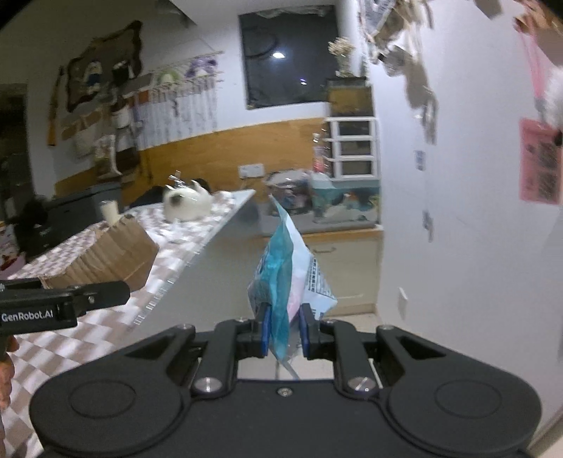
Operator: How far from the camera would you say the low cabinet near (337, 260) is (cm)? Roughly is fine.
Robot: About 128 cm.
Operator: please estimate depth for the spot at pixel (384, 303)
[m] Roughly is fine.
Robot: About 1.21 m.
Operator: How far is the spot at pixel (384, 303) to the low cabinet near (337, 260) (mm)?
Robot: About 317 mm.
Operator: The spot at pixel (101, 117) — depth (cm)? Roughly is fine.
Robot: About 157 cm.
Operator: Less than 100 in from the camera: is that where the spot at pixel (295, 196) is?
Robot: Yes.
